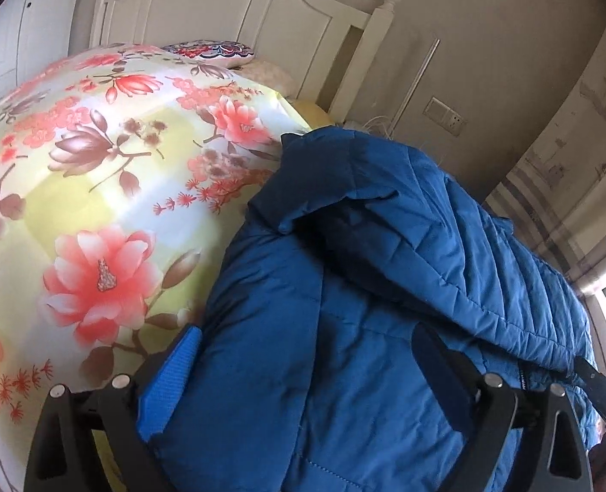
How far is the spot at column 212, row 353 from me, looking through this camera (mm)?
102 millimetres
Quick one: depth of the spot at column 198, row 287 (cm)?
15 centimetres
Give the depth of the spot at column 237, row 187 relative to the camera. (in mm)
211 millimetres
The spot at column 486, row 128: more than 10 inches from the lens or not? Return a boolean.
true
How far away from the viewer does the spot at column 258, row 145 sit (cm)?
26 centimetres
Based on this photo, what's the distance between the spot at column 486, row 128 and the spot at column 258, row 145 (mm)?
972 millimetres
